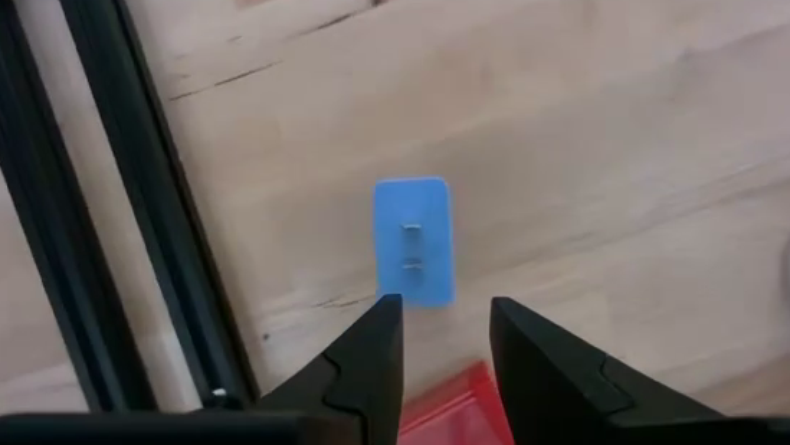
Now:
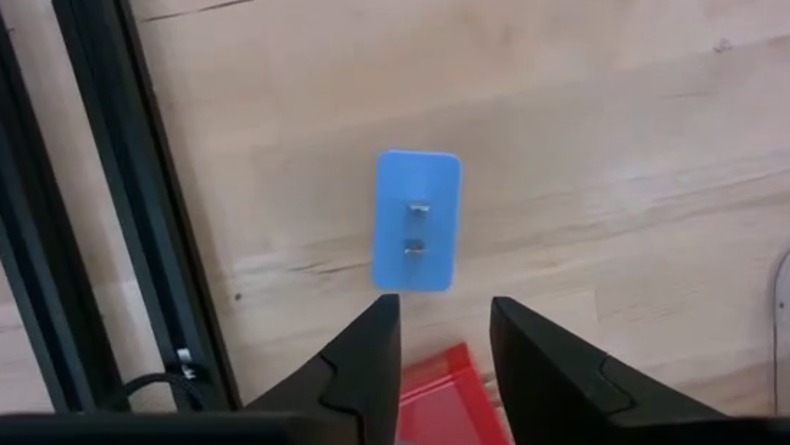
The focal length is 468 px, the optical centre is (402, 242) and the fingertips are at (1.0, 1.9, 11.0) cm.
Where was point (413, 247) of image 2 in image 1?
[410, 263]
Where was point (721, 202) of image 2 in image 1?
[719, 196]
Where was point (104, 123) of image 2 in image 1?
[139, 192]
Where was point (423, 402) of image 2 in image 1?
[448, 420]
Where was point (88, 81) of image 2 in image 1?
[124, 159]
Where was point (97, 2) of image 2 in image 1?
[129, 90]
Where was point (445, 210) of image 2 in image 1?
[439, 229]
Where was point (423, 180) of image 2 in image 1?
[415, 204]
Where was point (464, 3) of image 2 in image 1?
[444, 49]
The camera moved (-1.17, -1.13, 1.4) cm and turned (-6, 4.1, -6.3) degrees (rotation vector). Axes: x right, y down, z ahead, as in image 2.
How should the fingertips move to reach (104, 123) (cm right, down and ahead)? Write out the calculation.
In image 1: (139, 192)
Lens distortion: small
Corrected for the turn = (139, 192) rotated by (6, -4.1, 6.3) degrees = (97, 106)
Parallax in y = 106 − 123 = -17 px
Pixels from centre = 106 − 242 = -136 px
Depth = (focal length × move down − pixels from centre × move ahead) / parallax = (468 × (-1.13) − (-136) × 1.4) / (-17) = (-528.84 − (-190.4)) / (-17) = -338.44 / (-17) = 19.9 cm
Right of the camera = (x − centre x) × depth / focal length = (104 − 402) × 19.9 / 468 = -12.7 cm
Down from the camera = (y − centre y) × depth / focal length = (123 − 242) × 19.9 / 468 = -5.1 cm
From the fingertips = (right, down, depth) − fingertips = (-12.7, -5.1, 19.9) − (1.0, 1.9, 11.0) = (-13.7, -7.0, 8.9) cm
Between the fingers? no
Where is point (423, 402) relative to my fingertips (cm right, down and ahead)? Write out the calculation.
In image 1: (448, 420)
Lens distortion: small
Corrected for the turn = (448, 420) rotated by (6, -4.1, 6.3) degrees = (397, 367)
Parallax in y = 367 − 402 = -35 px
Pixels from centre = 367 − 242 = 125 px
Depth = (focal length × move down − pixels from centre × move ahead) / parallax = (468 × (-1.13) − 125 × 1.4) / (-35) = (-528.84 − 175) / (-35) = -703.84 / (-35) = 20.1 cm
Right of the camera = (x − centre x) × depth / focal length = (423 − 402) × 20.1 / 468 = 0.9 cm
Down from the camera = (y − centre y) × depth / focal length = (402 − 242) × 20.1 / 468 = 6.9 cm
From the fingertips = (right, down, depth) − fingertips = (0.9, 6.9, 20.1) − (1.0, 1.9, 11.0) = (-0.1, 5.0, 9.1) cm
Between the fingers? no
